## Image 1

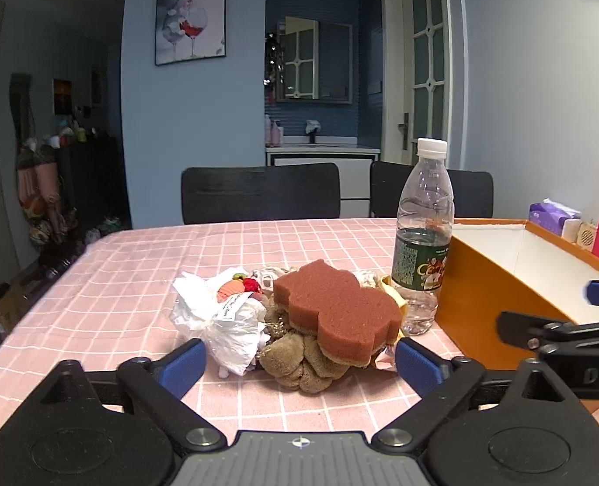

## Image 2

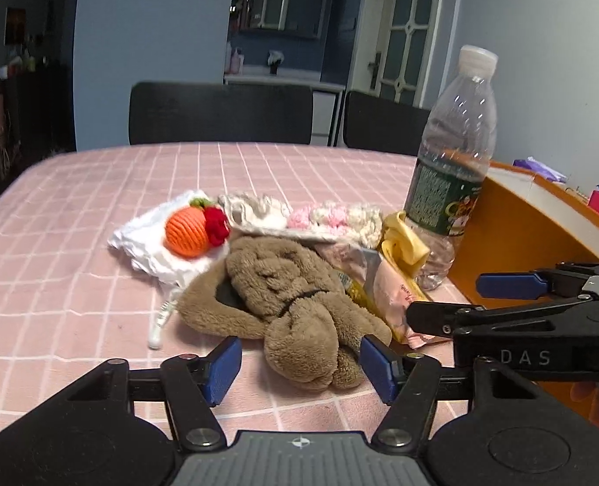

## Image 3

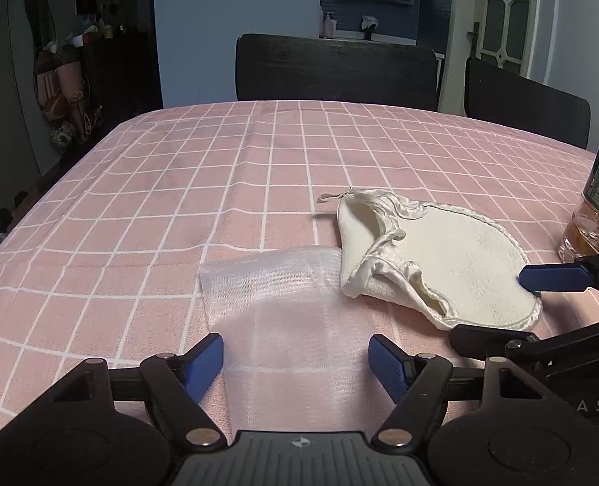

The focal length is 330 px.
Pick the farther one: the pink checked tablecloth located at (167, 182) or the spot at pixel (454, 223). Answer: The pink checked tablecloth located at (167, 182)
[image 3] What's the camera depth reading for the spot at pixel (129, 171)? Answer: 34.0 cm
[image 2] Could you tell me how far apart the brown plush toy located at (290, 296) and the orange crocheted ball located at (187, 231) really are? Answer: 10.7 cm
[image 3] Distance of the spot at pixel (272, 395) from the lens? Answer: 14.4 cm
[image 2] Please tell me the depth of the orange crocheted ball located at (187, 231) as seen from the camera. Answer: 25.5 cm
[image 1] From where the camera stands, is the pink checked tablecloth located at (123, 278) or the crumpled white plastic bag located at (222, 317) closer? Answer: The crumpled white plastic bag
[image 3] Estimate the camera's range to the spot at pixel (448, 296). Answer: 18.4 cm
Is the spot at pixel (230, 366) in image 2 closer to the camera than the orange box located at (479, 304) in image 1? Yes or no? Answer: Yes
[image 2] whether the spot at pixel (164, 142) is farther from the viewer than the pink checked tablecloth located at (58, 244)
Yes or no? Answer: Yes
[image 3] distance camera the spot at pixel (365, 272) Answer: 17.6 cm
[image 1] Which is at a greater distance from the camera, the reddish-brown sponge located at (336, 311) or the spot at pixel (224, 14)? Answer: The spot at pixel (224, 14)
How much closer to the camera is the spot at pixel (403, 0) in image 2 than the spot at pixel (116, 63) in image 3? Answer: 90.5 cm
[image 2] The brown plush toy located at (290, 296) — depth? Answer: 20.8 cm
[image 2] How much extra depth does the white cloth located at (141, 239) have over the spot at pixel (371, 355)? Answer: 13.8 cm
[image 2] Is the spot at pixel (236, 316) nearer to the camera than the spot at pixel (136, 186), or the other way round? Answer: The spot at pixel (236, 316)
